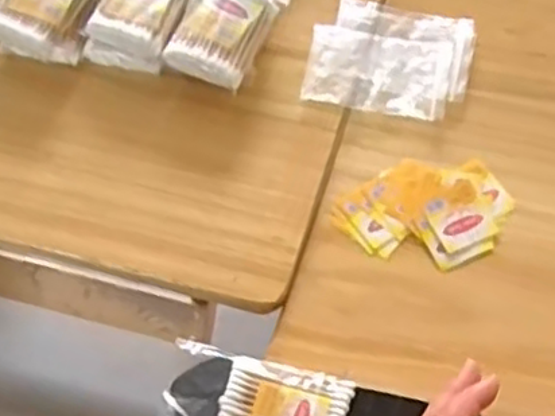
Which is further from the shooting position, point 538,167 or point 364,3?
point 364,3

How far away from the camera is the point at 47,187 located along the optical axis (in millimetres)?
578

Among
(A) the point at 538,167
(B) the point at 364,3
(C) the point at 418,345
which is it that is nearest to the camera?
(C) the point at 418,345

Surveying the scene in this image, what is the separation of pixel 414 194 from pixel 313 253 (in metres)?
0.079

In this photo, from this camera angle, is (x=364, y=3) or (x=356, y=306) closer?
(x=356, y=306)

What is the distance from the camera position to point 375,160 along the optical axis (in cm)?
57.4

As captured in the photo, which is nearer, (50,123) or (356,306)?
(356,306)

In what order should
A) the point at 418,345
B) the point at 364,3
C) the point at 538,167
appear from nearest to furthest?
the point at 418,345 < the point at 538,167 < the point at 364,3

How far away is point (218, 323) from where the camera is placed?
103.1 cm

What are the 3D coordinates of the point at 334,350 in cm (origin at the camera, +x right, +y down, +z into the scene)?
(3.6, 8.9, 51.4)

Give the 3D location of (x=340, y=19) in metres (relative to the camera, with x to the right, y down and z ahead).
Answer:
(0.046, -0.137, 0.631)

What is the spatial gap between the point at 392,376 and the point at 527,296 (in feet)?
0.331

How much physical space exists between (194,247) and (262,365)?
9.4 centimetres

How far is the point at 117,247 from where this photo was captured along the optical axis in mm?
550

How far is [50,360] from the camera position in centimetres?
100.2

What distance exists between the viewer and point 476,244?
540 millimetres

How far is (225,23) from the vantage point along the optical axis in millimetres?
588

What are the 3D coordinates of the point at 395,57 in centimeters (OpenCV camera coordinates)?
(8.5, -10.7, 61.4)

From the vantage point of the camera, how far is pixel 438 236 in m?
0.543

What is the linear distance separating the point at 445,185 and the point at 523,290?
0.087m

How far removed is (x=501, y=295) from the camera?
524 mm

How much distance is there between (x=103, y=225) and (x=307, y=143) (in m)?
0.149
